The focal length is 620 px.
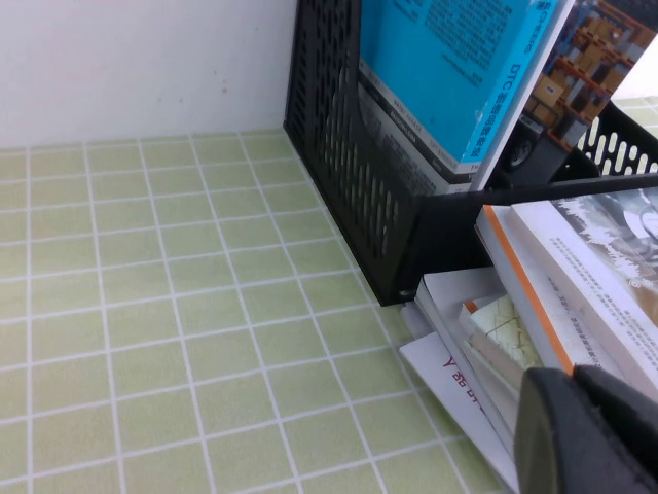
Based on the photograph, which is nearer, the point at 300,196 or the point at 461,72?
the point at 461,72

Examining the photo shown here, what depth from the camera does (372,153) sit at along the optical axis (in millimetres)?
469

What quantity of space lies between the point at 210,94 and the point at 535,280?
36.8cm

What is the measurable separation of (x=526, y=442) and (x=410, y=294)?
0.370 meters

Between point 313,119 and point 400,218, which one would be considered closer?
point 400,218

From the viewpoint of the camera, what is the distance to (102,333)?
427 millimetres

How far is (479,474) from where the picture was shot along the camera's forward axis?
1.258 feet

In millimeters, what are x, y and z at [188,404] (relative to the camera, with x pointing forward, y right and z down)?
(394, -89, 96)

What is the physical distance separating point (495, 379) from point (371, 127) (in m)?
0.220

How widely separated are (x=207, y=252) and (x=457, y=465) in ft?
0.809

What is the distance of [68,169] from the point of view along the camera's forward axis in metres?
0.556

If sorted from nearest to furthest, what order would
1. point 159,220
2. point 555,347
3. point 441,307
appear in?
point 555,347, point 441,307, point 159,220

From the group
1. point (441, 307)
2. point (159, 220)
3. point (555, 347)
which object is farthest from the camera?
point (159, 220)

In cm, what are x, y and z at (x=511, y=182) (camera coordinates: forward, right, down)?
(49.7, 14.3, -5.5)

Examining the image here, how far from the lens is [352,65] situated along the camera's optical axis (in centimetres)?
47.7

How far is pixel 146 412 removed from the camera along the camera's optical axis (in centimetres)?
38.7

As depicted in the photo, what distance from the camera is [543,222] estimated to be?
0.406 m

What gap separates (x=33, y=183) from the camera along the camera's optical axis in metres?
0.536

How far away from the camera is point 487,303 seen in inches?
16.26

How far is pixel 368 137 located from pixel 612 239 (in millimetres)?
184

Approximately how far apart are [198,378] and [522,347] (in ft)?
0.670

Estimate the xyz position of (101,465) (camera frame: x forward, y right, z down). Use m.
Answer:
(0.358, -0.130, 0.121)

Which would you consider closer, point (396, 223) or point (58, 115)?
point (396, 223)
